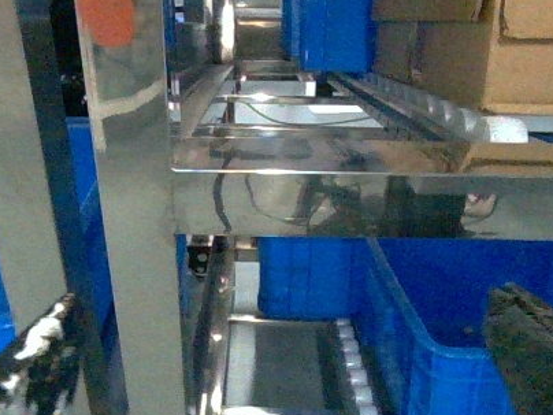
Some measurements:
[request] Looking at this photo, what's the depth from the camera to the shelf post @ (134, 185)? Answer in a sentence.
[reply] In this image, the depth of the shelf post @ (134, 185) is roughly 0.261m.
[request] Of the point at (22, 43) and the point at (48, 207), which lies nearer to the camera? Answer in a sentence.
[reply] From the camera's viewpoint, the closer of the point at (22, 43) and the point at (48, 207) is the point at (22, 43).
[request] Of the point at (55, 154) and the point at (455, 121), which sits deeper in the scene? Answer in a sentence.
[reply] Comparing how far the point at (55, 154) and the point at (455, 121) are from the camera, the farther is the point at (455, 121).
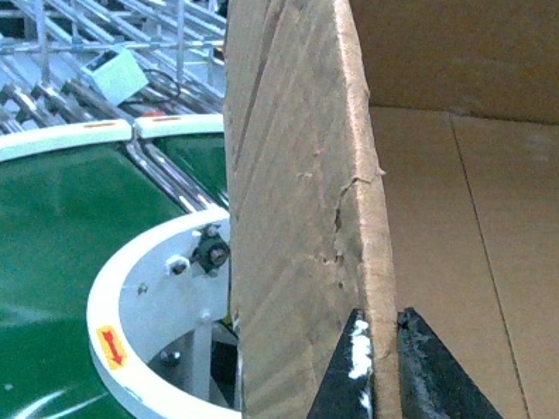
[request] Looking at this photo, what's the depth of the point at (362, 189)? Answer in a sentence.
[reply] In this image, the depth of the point at (362, 189) is roughly 0.100m.
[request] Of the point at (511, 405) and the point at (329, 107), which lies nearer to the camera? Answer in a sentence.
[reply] From the camera's viewpoint, the closer of the point at (511, 405) and the point at (329, 107) is the point at (329, 107).
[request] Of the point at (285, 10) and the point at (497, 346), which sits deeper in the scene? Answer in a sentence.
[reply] Comparing how far the point at (285, 10) and the point at (497, 346) are from the camera, the farther is the point at (497, 346).
